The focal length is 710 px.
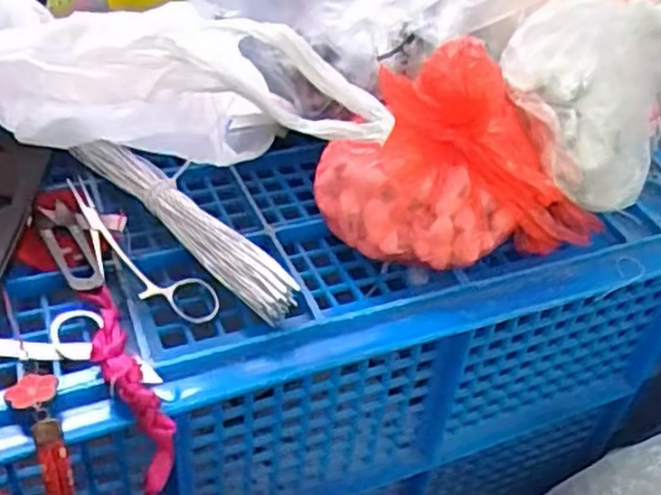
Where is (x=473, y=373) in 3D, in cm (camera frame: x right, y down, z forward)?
(9.4, 8.3, 46.7)

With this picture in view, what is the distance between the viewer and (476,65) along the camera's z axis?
0.384 metres

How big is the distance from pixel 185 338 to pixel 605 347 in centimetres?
31.1

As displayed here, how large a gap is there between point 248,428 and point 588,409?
30.4 centimetres

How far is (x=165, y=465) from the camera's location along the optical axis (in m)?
0.339

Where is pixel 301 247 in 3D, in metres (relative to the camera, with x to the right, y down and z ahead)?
(-0.018, 0.000, 0.450)

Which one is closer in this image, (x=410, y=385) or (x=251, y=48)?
(x=251, y=48)

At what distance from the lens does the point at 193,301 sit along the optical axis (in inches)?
15.99

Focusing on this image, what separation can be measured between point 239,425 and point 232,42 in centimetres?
20.9

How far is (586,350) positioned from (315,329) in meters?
0.229

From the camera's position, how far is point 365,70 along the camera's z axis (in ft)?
1.481

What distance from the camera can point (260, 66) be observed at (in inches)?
16.39

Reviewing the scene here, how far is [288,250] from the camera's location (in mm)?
443

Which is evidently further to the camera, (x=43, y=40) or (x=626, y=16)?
(x=626, y=16)

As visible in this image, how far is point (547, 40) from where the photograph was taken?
0.441 m

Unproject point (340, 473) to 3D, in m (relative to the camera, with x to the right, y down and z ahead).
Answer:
(0.007, 0.151, 0.475)

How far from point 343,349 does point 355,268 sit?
7.3 cm

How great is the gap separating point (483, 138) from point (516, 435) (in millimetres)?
254

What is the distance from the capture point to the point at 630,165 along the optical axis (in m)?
0.435

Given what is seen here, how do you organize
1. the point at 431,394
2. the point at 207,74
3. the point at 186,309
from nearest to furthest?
the point at 207,74, the point at 186,309, the point at 431,394

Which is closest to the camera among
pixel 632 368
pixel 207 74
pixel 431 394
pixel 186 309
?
pixel 207 74

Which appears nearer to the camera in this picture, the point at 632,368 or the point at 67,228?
the point at 67,228

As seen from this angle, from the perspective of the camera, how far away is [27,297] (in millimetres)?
392
